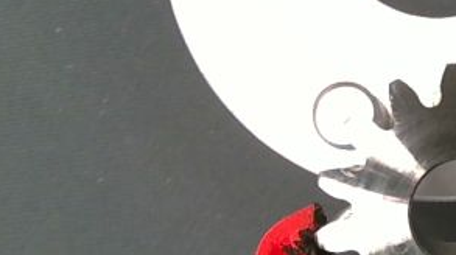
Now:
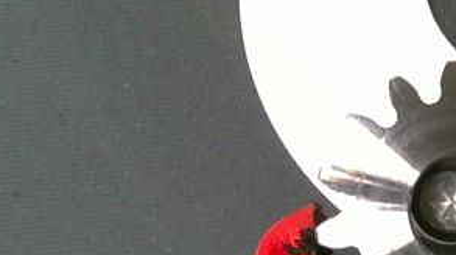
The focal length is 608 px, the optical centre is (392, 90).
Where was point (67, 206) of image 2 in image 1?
[7, 141]
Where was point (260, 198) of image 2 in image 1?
[187, 128]
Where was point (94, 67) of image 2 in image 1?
[28, 13]
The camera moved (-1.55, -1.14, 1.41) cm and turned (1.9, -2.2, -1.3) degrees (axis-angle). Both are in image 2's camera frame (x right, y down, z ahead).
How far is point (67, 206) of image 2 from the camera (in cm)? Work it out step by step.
Match in image 1: (7, 141)
Lens distortion: too large to triangulate
Depth by eye ≈ 14.1 cm
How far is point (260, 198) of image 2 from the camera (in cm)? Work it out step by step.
Match in image 1: (187, 128)
Lens distortion: small
Without the rotation = (187, 128) rotated by (-1.9, 2.2, 1.3) degrees = (211, 143)
Shift in y = 143 − 198 = -55 px
Pixels from centre = 143 − 90 = 53 px
Depth = (focal length × move down − pixels from centre × move ahead) ÷ shift = (608 × (-1.14) − 53 × 1.41) ÷ (-55) = (-693.12 − 74.73) ÷ (-55) = -767.85 ÷ (-55) = 14.0 cm
